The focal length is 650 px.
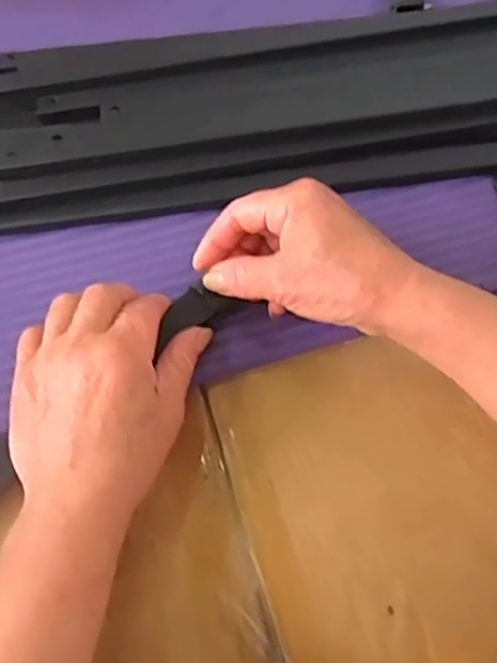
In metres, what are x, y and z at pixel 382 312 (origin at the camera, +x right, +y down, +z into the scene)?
(0.062, -0.009, 0.301)

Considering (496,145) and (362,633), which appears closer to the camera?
(362,633)

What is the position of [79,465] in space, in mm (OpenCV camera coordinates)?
(-72, 56, 284)

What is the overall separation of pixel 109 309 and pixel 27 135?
182mm

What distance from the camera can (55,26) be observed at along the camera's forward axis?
0.54 m

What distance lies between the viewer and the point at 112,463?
28.6cm

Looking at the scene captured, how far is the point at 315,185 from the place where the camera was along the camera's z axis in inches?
12.33

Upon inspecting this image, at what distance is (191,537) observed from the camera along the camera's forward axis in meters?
0.32

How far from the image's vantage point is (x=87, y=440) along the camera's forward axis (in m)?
0.29

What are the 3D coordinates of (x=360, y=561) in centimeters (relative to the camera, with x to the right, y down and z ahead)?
(5.0, 10.2, 31.0)

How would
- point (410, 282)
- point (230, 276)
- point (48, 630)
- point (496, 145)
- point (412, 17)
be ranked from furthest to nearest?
point (412, 17)
point (496, 145)
point (230, 276)
point (410, 282)
point (48, 630)

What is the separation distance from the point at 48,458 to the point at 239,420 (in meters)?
0.10

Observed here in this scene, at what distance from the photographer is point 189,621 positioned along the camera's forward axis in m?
0.31

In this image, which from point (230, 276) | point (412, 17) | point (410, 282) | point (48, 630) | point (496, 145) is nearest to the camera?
point (48, 630)

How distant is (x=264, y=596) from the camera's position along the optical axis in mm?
308

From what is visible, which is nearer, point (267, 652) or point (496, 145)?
point (267, 652)

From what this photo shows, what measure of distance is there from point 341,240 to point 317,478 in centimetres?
11.4

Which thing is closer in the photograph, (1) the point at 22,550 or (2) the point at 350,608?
(1) the point at 22,550

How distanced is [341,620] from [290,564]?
32 millimetres

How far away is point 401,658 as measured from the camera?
306 mm

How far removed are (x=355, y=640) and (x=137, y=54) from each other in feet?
1.32

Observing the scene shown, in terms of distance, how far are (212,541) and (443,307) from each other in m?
0.15

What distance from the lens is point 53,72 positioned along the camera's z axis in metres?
0.47
